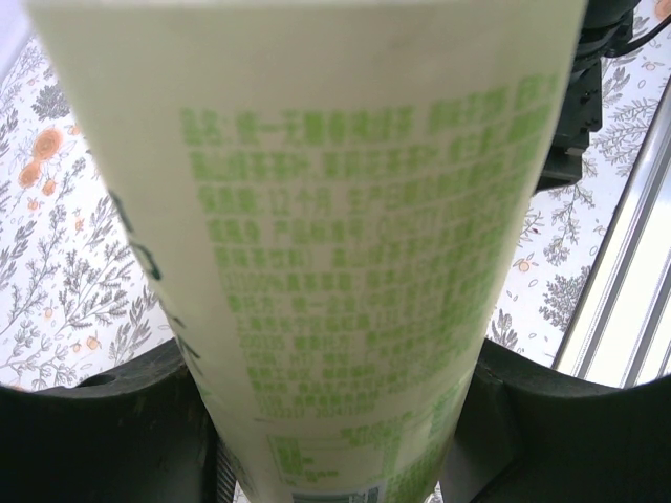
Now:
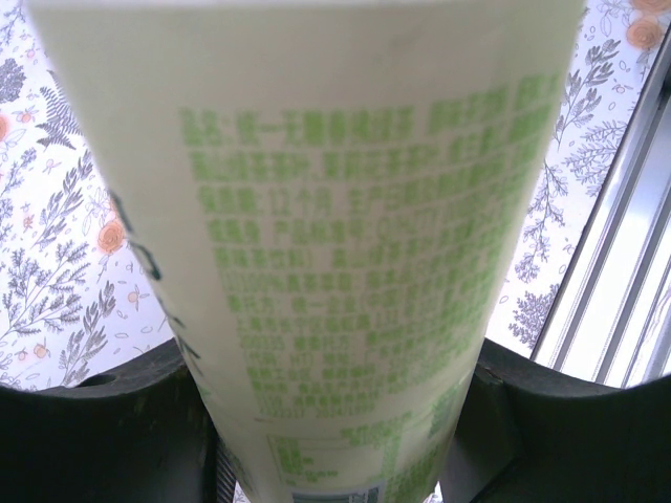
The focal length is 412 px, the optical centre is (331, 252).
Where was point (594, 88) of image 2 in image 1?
[622, 67]
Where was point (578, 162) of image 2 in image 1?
[607, 143]
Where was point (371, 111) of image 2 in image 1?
moved
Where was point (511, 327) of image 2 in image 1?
[541, 310]
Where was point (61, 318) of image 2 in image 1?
[110, 312]
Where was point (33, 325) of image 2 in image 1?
[85, 319]
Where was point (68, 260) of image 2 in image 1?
[115, 258]
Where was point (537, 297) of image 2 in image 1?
[568, 279]
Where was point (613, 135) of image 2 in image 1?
[644, 113]
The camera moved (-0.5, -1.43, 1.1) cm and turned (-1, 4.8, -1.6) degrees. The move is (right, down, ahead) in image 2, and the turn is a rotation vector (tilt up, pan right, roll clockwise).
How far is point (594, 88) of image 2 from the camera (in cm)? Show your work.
Match in image 1: (622, 67)
Lens distortion: small
Corrected for the turn = (622, 67) rotated by (1, -4.8, 1.6) degrees = (580, 76)
Parallax in x = 580 - 594 = -14 px
Pixels from centre = 580 - 331 = 249 px
Depth = (focal length · move right - pixels from centre · move ahead) / parallax = (412 · (-0.5) - 249 · 1.1) / (-14) = (-206 - 273.9) / (-14) = -479.9 / (-14) = 34.3 cm
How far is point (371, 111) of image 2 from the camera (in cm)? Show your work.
Match in image 1: it moved, so can't triangulate
Estimated depth ≈ 4.2 cm
